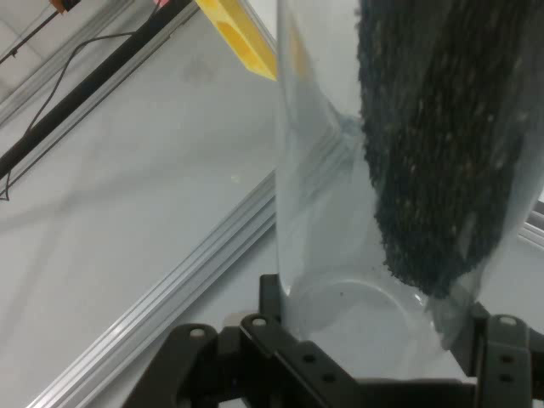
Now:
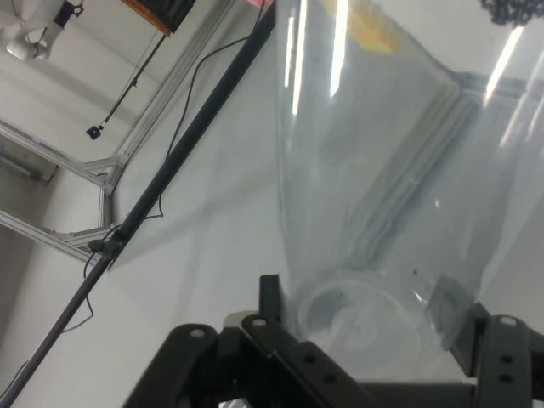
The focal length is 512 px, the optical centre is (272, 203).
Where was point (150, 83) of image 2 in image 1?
[31, 57]
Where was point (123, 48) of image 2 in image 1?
[8, 14]
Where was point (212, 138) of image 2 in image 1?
[88, 128]
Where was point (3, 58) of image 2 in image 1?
out of view
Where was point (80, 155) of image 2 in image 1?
out of view
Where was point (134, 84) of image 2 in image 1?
[13, 54]
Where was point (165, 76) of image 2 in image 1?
[50, 53]
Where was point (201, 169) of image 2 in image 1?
[69, 158]
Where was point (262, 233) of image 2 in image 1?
[122, 235]
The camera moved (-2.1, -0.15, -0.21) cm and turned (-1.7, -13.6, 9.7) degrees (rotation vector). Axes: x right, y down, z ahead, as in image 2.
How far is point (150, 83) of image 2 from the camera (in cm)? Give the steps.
In image 1: (31, 57)
Lens distortion: small
With the camera's turn undone = (31, 57) rotated by (1.7, 13.6, -9.7) degrees = (145, 83)
Parallax in x = 145 - 150 = -5 px, too small to triangulate
Estimated depth ≈ 363.5 cm
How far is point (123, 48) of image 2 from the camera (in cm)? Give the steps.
In image 1: (8, 14)
Lens distortion: small
With the camera's turn undone = (8, 14) rotated by (1.7, 13.6, -9.7) degrees = (119, 49)
Parallax in x = 119 - 123 = -4 px, too small to triangulate
Estimated depth ≈ 357.5 cm
